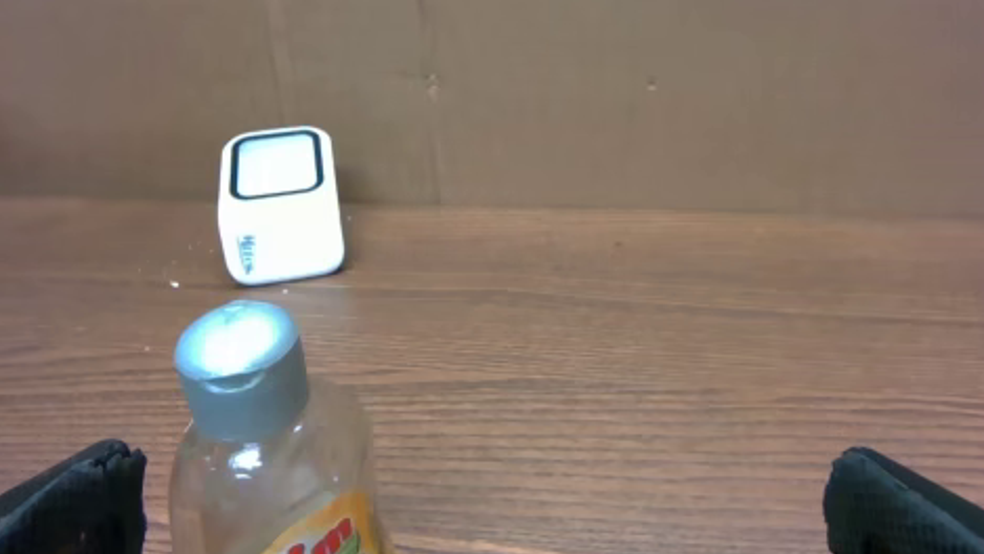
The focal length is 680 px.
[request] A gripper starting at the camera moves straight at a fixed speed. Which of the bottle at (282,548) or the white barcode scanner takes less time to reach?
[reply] the bottle
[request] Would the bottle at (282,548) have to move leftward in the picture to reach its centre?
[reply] no
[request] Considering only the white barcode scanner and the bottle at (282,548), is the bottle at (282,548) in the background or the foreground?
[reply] the foreground
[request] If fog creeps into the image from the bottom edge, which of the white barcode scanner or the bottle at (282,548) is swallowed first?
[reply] the bottle
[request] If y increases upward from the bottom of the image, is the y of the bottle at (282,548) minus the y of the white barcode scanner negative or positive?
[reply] negative
